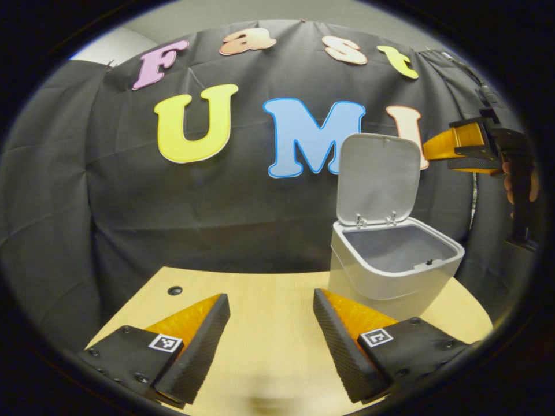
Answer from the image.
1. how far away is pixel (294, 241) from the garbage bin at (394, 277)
73.5 centimeters.
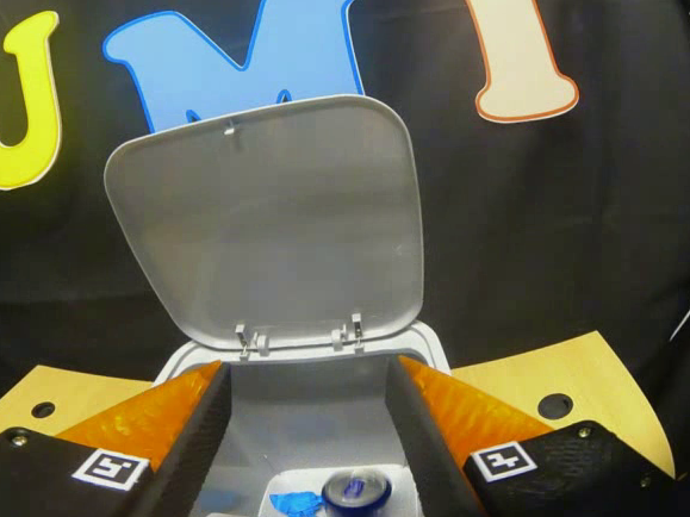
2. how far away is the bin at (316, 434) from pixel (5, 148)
63.4 centimeters.
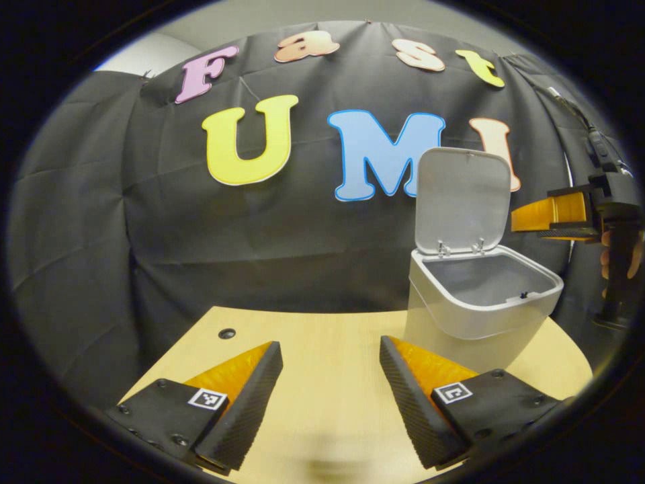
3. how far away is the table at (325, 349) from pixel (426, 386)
76.3 centimeters.
